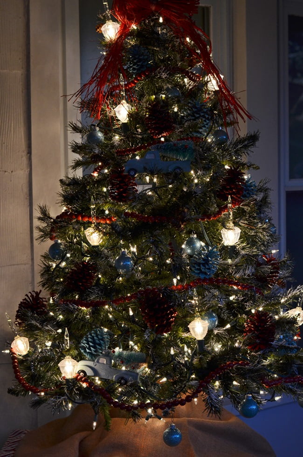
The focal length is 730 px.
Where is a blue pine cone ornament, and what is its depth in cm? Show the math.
Pixel: (199, 116)
Edge pixels: (190, 101), (208, 132)
Apparent size = √((208 - 190)² + (132 - 101)²) = 36 px
True size ≈ 7.6 cm
Distance from the camera = focal length × true size / apparent size = 730 × 7.6 / 36 = 154.1 cm
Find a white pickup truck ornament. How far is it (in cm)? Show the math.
Pixel: (155, 165)
Edge pixels: (124, 165), (190, 165)
Apparent size = 190 - 124 = 66 px
True size ≈ 14.0 cm
Distance from the camera = focal length × true size / apparent size = 730 × 14.0 / 66 = 154.8 cm
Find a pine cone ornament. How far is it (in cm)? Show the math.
Pixel: (156, 311)
Edge pixels: (145, 290), (168, 331)
Apparent size = √((168 - 145)² + (331 - 290)²) = 47 px
True size ≈ 9.7 cm
Distance from the camera = focal length × true size / apparent size = 730 × 9.7 / 47 = 150.7 cm
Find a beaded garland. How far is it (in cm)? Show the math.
Pixel: (172, 287)
Edge pixels: (60, 303), (258, 287)
Apparent size = √((258 - 60)² + (303 - 287)²) = 199 px
True size ≈ 41.9 cm
Distance from the camera = focal length × true size / apparent size = 730 × 41.9 / 199 = 153.7 cm
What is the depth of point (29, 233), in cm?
188.7
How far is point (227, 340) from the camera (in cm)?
160.0
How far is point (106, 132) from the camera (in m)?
1.637
